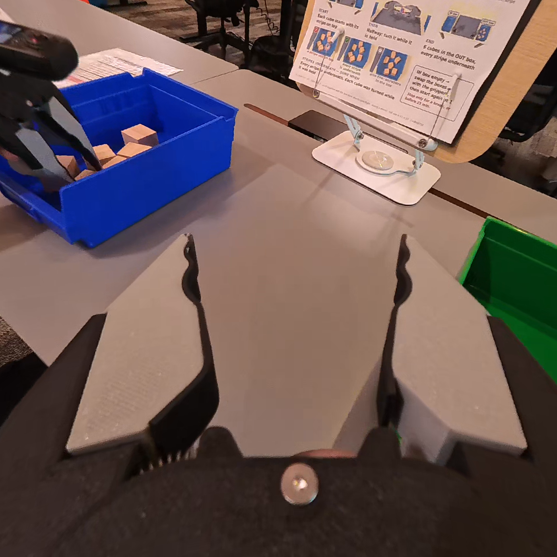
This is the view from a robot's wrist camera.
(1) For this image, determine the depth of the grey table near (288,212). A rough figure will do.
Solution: It's roughly 20 inches from the lens.
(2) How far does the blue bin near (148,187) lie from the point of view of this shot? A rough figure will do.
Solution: The depth is 17 inches.
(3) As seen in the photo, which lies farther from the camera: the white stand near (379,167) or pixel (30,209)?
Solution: I think the white stand near (379,167).
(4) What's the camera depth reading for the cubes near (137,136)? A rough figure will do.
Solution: The camera is 21 inches from the cubes near (137,136).
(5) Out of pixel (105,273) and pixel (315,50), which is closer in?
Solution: It looks like pixel (105,273) is nearer.
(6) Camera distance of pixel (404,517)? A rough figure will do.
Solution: Estimated at 2 inches.
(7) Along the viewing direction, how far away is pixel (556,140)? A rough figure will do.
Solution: Roughly 98 inches from the viewpoint.
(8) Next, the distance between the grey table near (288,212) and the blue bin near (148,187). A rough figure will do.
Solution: I get 8 inches.
